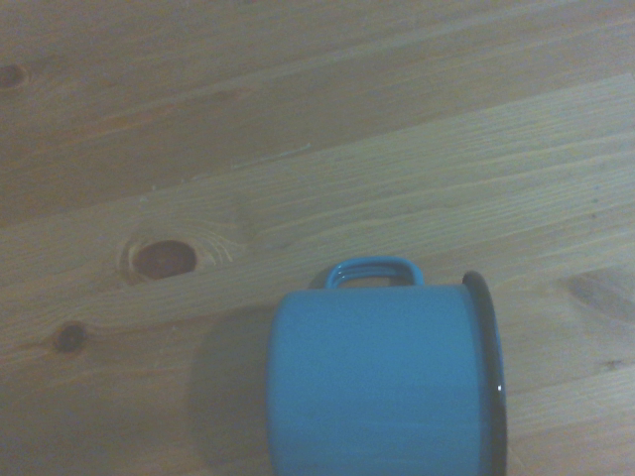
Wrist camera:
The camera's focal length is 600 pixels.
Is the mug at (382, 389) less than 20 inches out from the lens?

Yep

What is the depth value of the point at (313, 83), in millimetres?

Maybe 331 millimetres.

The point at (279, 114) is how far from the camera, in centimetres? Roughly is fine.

It's 33 centimetres away.

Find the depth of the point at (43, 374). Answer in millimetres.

Somewhere near 298 millimetres.

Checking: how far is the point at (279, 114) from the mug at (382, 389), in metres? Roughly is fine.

Roughly 0.18 metres.

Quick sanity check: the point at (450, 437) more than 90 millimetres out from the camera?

Yep

